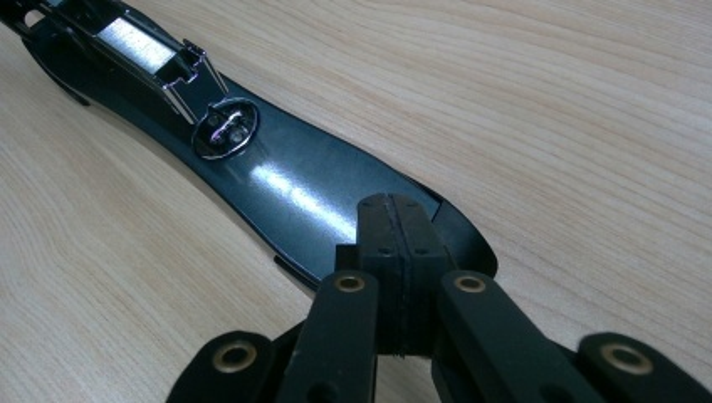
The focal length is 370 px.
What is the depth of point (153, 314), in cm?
12.8
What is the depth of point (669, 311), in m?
0.11
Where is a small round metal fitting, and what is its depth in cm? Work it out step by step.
Position in the image: (225, 130)
Edge pixels: (195, 129), (256, 129)
Span in pixels = 256 − 195 = 61 px
Physical span ≈ 2.1 cm
Depth = focal length × physical span / span in pixels = 370 × 2.1 / 61 = 12.7 cm
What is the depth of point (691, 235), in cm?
11.8
